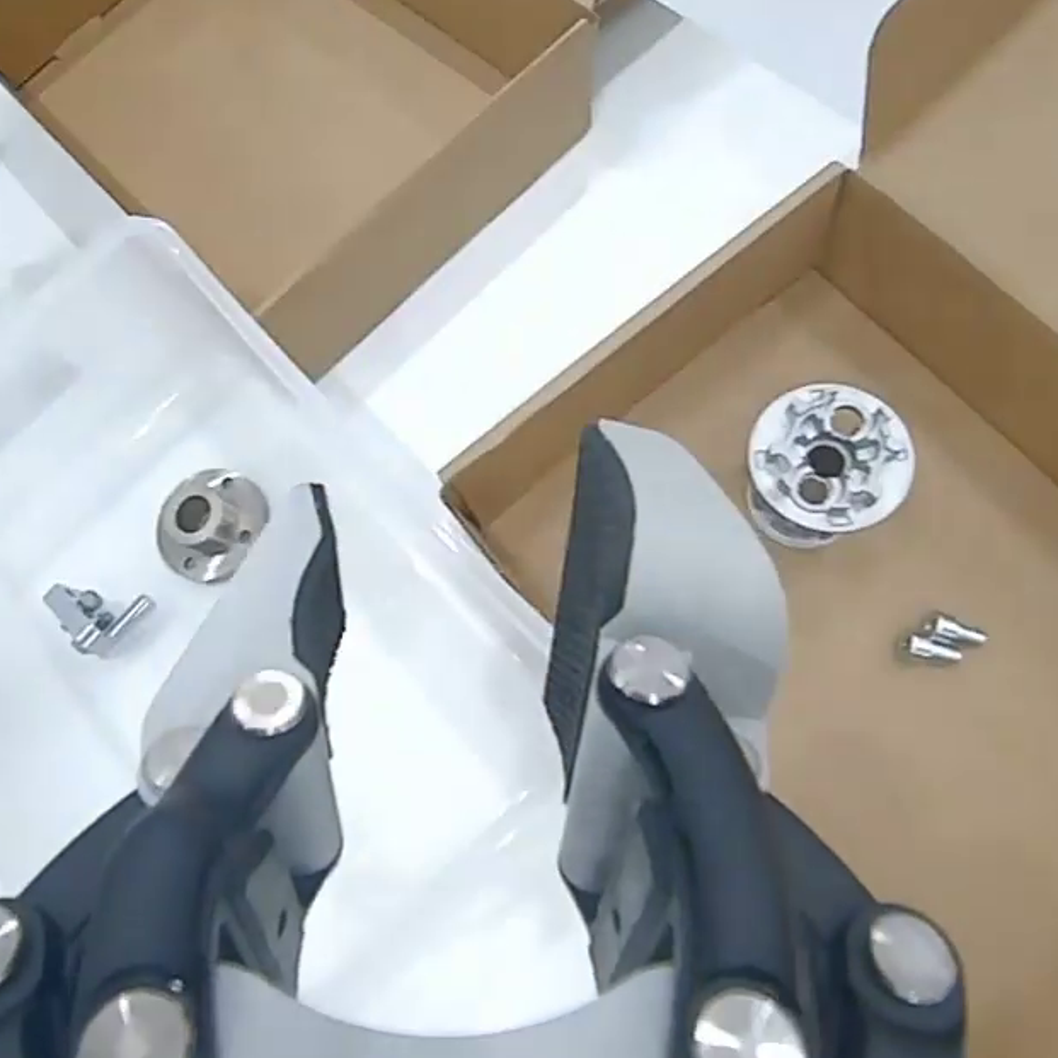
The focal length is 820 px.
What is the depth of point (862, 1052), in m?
0.062
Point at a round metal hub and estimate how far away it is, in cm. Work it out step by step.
Location: (201, 525)
Opposite edges: (179, 573), (238, 473)
Apparent size = √((238 − 179)² + (573 − 473)²) = 116 px
Physical size ≈ 5.5 cm
Depth = focal length × physical size / apparent size = 820 × 5.5 / 116 = 38.9 cm
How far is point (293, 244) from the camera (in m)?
0.445
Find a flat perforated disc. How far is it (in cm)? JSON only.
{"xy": [832, 454], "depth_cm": 30.2}
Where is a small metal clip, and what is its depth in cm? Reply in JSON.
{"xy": [92, 619], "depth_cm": 38.1}
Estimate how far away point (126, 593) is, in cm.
39.9
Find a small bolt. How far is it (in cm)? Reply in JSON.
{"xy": [946, 632], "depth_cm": 31.9}
